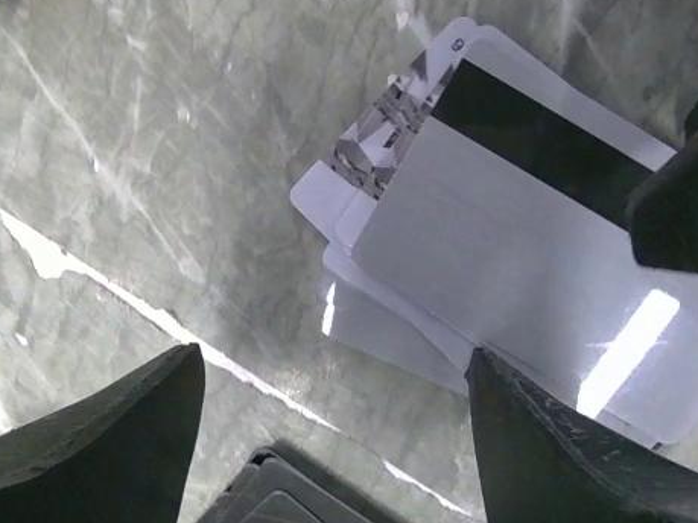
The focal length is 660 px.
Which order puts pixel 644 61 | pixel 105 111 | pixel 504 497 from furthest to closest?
pixel 105 111 > pixel 644 61 > pixel 504 497

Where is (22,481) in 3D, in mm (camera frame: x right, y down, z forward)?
(-36, 24, 72)

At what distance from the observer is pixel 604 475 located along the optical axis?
77 millimetres

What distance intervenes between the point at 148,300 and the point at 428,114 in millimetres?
83

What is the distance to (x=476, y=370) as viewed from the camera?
5.51 inches

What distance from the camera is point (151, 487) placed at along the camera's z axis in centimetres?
11.2

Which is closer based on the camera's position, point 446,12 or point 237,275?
point 446,12

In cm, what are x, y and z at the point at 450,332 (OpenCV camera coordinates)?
(2.4, 1.6, 15.2)

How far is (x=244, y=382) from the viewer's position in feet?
0.550

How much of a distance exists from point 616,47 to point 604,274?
4.7 cm

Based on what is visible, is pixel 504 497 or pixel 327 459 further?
pixel 327 459

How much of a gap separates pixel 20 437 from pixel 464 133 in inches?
3.95

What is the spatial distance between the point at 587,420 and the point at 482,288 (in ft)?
0.170

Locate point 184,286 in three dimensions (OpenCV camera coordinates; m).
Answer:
(-0.040, 0.006, 0.163)

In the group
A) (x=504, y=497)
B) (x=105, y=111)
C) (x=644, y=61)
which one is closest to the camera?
(x=504, y=497)

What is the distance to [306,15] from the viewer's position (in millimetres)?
141

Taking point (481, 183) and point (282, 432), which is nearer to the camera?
point (481, 183)

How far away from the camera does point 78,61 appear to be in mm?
152

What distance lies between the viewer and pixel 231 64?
0.481 ft

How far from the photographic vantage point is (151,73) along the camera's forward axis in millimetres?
150

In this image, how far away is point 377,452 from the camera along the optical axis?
0.547 ft

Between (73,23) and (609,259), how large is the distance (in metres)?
0.130

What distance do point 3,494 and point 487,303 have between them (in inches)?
4.16
